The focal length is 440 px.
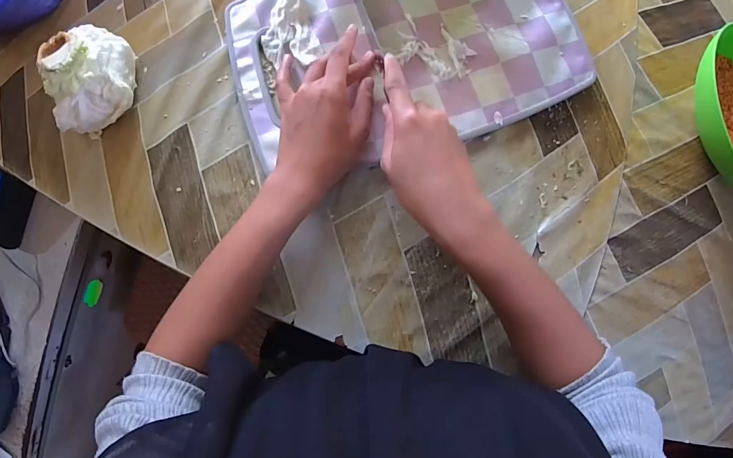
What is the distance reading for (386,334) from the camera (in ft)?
1.323

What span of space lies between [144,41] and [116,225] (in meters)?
0.211

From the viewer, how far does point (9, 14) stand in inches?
14.06

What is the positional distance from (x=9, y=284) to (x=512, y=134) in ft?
2.657

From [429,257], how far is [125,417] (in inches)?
11.25

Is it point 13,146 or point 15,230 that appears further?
point 15,230

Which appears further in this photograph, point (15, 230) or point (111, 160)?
point (15, 230)

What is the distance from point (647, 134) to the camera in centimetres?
41.3

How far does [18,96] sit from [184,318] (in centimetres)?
38.5

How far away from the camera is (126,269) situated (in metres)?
0.754

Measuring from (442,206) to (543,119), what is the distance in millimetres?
179

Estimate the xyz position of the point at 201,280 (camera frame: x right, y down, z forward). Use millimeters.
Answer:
(-131, 44, 338)

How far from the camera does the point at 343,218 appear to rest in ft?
1.336

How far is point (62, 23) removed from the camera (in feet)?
1.375

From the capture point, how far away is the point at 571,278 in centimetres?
40.5

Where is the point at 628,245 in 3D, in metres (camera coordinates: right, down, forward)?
(0.278, 0.028, 0.408)

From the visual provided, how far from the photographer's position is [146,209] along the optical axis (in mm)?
407

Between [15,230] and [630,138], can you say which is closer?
[630,138]

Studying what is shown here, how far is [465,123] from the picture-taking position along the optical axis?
0.400 meters

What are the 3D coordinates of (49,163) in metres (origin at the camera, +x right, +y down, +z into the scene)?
(-0.362, -0.065, 0.409)

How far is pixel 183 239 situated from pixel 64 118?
0.180m
